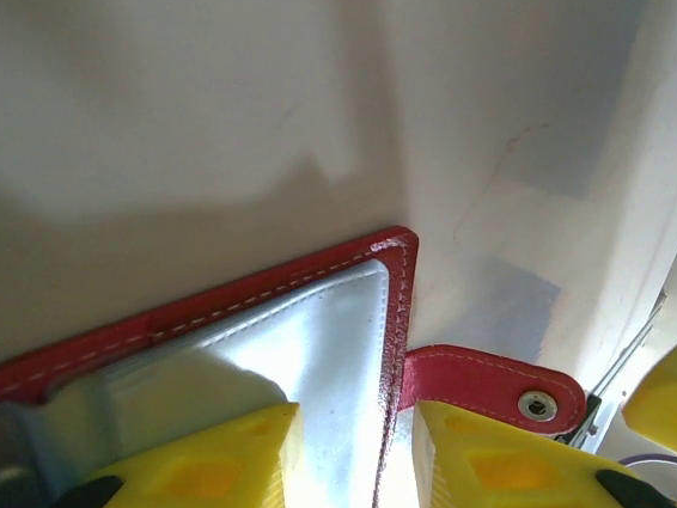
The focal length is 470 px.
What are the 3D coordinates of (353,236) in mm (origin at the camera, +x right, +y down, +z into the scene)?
(3, -4, 92)

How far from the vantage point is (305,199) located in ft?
0.260

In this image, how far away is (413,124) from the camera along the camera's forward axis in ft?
0.301

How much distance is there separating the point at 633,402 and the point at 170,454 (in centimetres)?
8.8

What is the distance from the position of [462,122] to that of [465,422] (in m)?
0.063

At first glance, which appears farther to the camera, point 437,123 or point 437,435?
point 437,123

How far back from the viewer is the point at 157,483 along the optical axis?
6.5 cm

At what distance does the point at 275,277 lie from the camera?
0.080m

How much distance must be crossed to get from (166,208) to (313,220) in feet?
0.090

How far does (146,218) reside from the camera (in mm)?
61

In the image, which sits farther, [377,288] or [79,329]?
[377,288]

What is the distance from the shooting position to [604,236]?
231mm

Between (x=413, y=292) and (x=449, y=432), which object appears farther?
(x=413, y=292)

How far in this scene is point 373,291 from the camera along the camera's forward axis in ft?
0.322

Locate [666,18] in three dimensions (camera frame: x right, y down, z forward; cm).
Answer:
(12.3, -8.8, 17.1)

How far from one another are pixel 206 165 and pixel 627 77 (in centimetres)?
16.8

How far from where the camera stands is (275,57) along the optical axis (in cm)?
6.5
